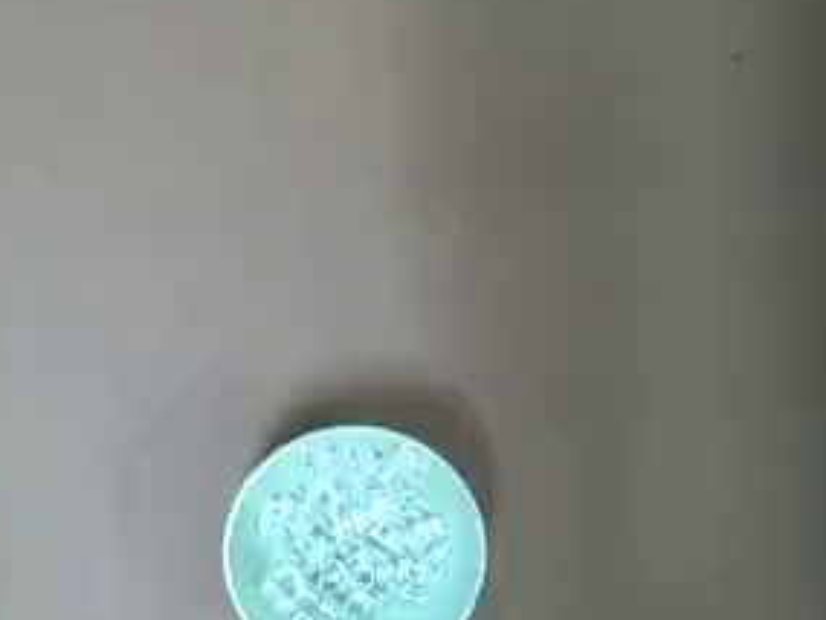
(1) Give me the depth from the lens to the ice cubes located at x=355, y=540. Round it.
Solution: 24 in
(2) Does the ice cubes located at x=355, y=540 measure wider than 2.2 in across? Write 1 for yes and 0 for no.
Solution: 1
